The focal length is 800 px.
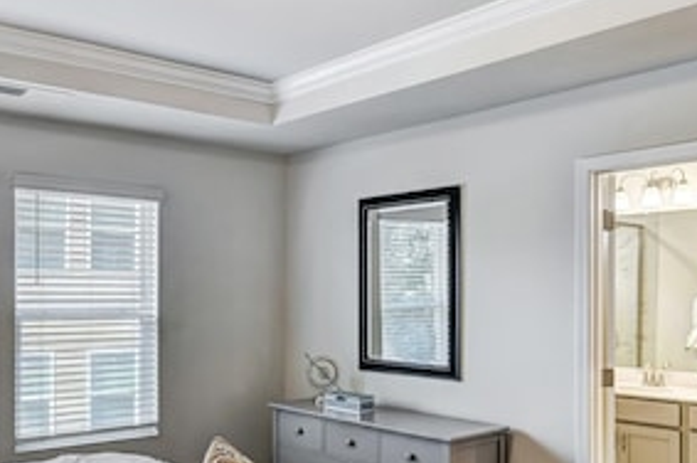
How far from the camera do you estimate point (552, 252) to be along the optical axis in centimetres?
384

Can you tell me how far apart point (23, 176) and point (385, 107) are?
6.10 feet

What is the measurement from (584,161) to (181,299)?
7.63 feet

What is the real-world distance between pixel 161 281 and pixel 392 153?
150cm

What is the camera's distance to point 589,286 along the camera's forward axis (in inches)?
146

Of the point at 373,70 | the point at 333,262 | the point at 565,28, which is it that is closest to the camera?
the point at 565,28

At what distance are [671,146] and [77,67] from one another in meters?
2.55

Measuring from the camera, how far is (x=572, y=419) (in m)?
3.70

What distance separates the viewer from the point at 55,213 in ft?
13.5

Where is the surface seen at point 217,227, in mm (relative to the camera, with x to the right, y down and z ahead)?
(-808, -19, 4857)

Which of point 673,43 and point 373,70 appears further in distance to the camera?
point 373,70

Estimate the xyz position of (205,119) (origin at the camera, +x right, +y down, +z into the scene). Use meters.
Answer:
(-0.75, -0.58, 4.15)

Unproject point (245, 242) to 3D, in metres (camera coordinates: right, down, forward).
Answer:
(-0.66, 0.07, 4.99)

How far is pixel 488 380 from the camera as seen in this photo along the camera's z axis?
4.03 m

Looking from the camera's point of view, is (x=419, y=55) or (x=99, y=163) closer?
(x=419, y=55)

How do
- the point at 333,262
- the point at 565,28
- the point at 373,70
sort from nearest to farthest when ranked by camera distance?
the point at 565,28
the point at 373,70
the point at 333,262

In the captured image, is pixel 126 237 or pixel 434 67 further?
pixel 126 237

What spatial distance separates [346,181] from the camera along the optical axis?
16.0 feet

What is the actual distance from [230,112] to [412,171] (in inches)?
41.1

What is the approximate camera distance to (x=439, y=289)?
4.30 m

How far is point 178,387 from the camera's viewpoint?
458cm

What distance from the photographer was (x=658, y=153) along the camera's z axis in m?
3.50

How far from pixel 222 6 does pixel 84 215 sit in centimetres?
161
